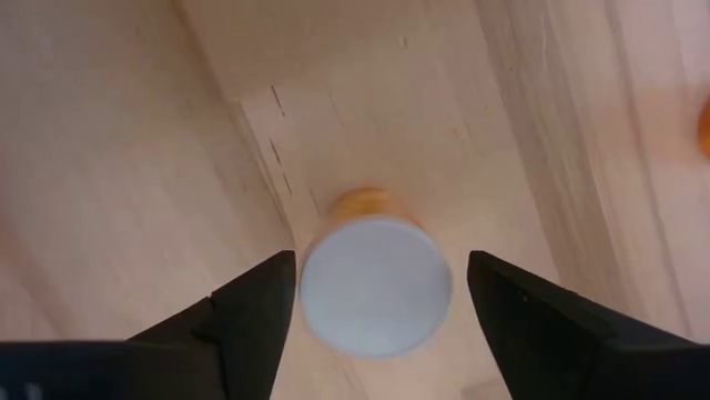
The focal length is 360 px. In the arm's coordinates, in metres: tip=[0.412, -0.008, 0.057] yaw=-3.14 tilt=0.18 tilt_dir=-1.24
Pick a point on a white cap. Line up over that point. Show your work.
White cap: pixel (375, 278)
Where the gripper would land: (386, 264)
Error right in the picture ~ -0.004 m
Error up in the picture ~ -0.003 m
Picture right, in the arm's axes = (cos(yaw), sin(yaw)) = (cos(-3.14), sin(-3.14)) = (-1.000, -0.002)
Picture up, in the arm's axes = (-sin(yaw), cos(yaw)) = (0.002, -1.000)
Move = error right * picture right + error up * picture up = -0.004 * (-1.000, -0.002) + (-0.003) * (0.002, -1.000) = (0.004, 0.003) m
Goal = tip + move = (0.412, -0.008) + (0.004, 0.003) = (0.416, -0.005) m
Distance to move = sqrt(0.004**2 + 0.003**2) = 0.005 m
Lined up before the move (within 0.02 m)? 0.005 < 0.02, so yes
